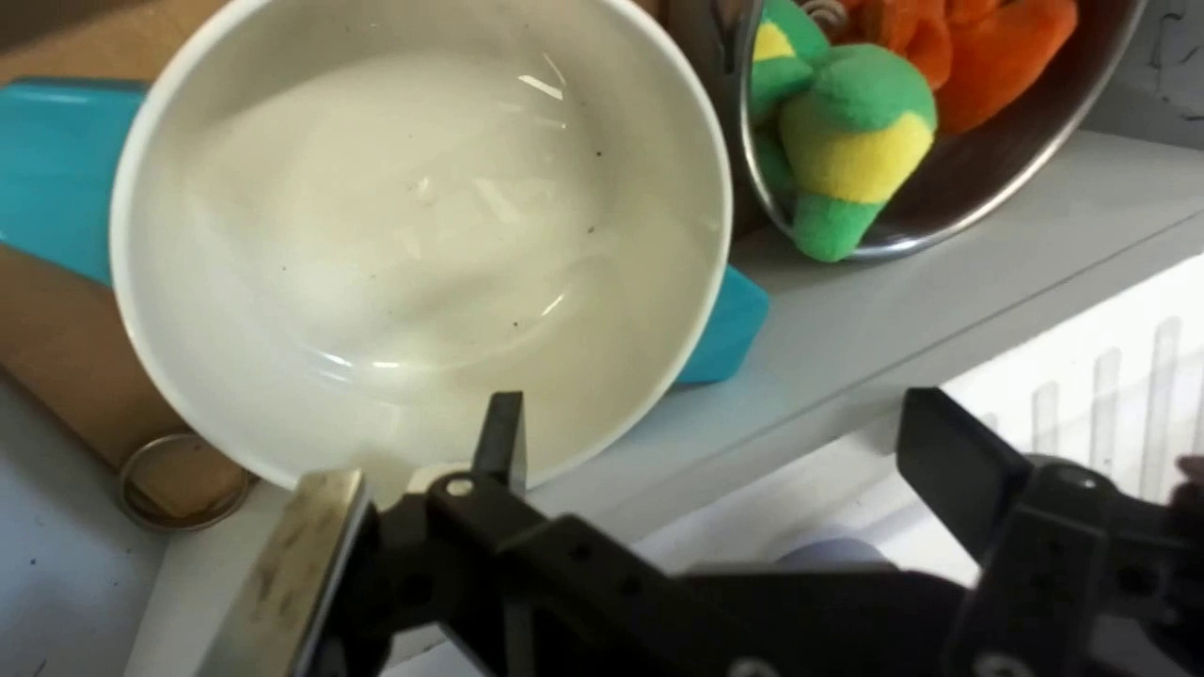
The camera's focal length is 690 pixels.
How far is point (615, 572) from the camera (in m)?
0.085
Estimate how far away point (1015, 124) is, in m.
0.201
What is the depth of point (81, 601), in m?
0.172
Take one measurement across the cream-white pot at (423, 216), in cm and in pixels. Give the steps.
Real size ≈ 12.1 cm
Opposite edges: (110, 251), (727, 251)
Size in the image = 727 - 110 = 617 px
